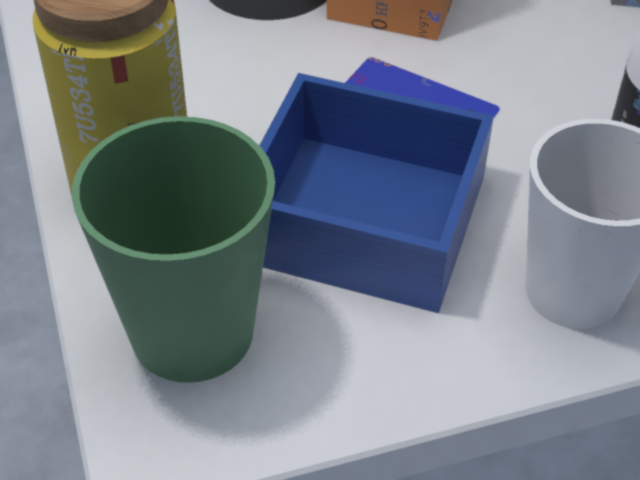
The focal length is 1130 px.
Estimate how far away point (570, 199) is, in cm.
53.4
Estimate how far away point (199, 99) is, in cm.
63.9
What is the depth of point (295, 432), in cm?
49.3
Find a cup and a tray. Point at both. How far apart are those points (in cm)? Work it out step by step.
Cup: at (179, 212), depth ≈ 51.3 cm
Tray: at (374, 184), depth ≈ 59.0 cm
Difference across the image ≈ 9.4 cm
Depth difference = 59.0 − 51.3 = 7.7 cm
Total distance = √(difference across the image² + depth difference²) = √(9.4² + 7.7²) = 12.2 cm
